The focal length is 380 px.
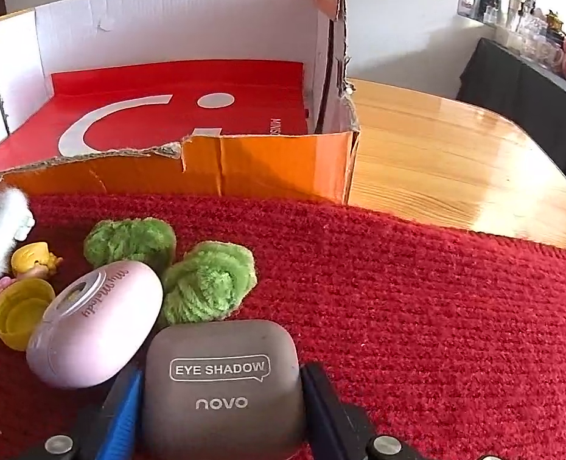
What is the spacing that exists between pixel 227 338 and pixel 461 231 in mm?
144

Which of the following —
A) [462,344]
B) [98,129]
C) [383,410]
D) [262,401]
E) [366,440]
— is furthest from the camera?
[98,129]

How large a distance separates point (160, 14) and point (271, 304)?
11.72 inches

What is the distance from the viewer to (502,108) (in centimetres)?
90.3

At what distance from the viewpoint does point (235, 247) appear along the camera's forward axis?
5.19 inches

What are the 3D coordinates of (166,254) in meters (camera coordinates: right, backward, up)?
(-0.045, -0.140, -0.009)

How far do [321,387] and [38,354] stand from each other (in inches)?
3.28

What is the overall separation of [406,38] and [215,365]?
51.92 inches

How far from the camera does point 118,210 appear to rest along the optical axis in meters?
0.159

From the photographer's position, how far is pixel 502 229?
219mm

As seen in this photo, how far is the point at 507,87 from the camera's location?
873mm

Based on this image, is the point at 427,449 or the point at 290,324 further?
the point at 290,324

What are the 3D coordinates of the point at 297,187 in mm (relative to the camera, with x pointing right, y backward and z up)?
(7, -169, 19)

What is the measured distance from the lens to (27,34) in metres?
0.264

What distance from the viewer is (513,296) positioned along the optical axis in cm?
16.4

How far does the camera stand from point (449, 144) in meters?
0.312

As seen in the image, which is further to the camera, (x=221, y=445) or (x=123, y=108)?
(x=123, y=108)

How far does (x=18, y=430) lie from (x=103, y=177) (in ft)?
0.366

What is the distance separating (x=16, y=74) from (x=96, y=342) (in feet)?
1.017

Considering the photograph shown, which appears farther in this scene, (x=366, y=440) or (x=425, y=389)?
(x=425, y=389)

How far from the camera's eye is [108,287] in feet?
0.337

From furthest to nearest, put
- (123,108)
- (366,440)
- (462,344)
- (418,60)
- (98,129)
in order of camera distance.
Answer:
(418,60), (123,108), (98,129), (462,344), (366,440)

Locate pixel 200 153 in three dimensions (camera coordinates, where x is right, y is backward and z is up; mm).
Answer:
(-32, -148, 32)
